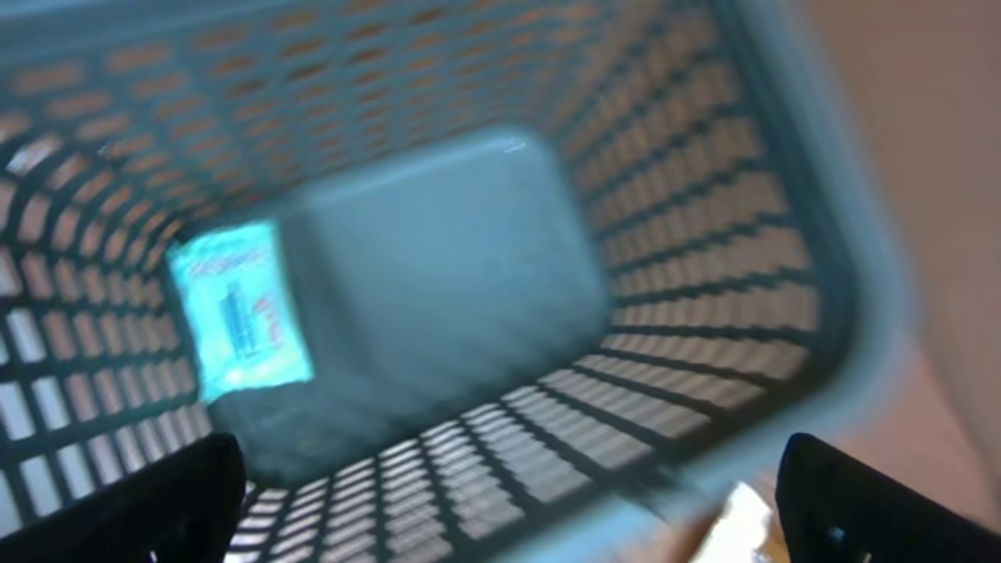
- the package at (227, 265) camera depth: 39.5 cm
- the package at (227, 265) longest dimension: 12.6 cm
